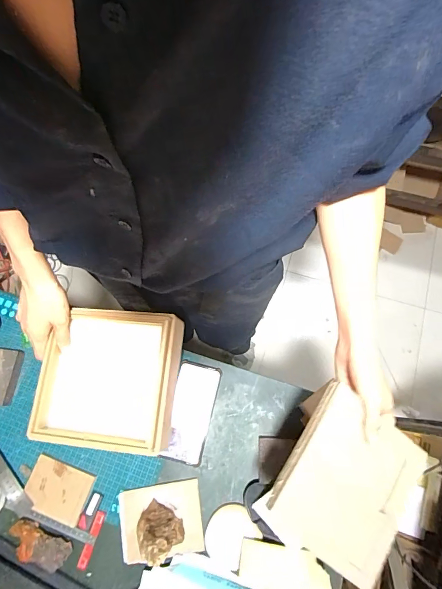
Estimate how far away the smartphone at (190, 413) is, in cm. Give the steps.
Edge pixels: (202, 365), (179, 461)
Actual span across the line of sight ≈ 17.4 cm
Span in pixels = √((202 − 179)² + (461 − 365)²) = 99 px
Focal length ≈ 340 px
Distance = focal length × actual span ÷ span in pixels = 340 × 17.4 ÷ 99 = 59.8 cm
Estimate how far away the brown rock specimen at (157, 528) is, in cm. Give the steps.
Edge pixels: (154, 498), (154, 566)
Actual span across the line of sight ≈ 10.0 cm
Span in pixels = 566 − 498 = 68 px
Distance = focal length × actual span ÷ span in pixels = 340 × 10.0 ÷ 68 = 50.0 cm
